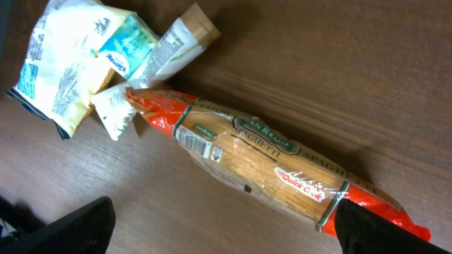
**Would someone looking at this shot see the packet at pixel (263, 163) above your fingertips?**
Yes

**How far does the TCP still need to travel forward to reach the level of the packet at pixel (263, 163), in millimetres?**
116 mm

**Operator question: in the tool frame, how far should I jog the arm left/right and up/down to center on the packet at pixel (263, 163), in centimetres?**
Right 4 cm, down 5 cm

